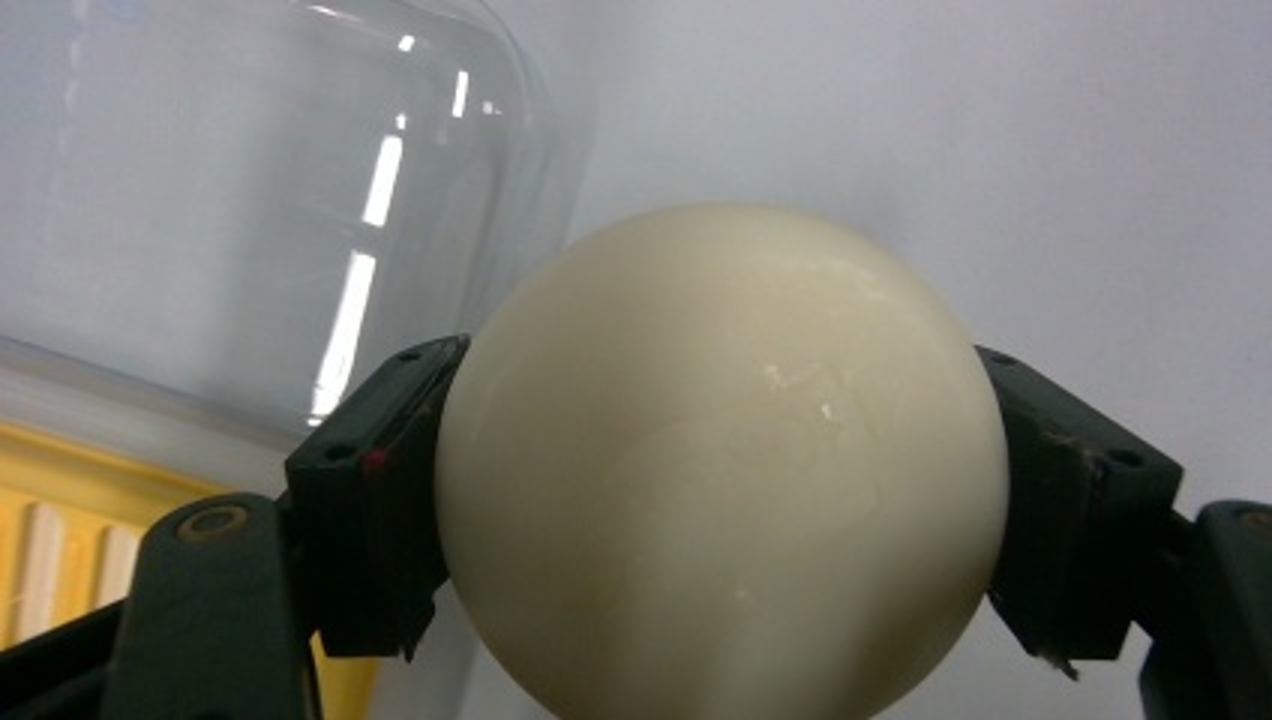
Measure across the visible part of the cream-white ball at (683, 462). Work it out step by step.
Actual span: about 6.3 cm
Opposite edges: (439, 462), (1003, 462)
Span in pixels = 1003 - 439 = 564 px
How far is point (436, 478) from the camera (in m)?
0.077
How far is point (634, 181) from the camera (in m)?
0.135
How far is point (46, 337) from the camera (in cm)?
14.5
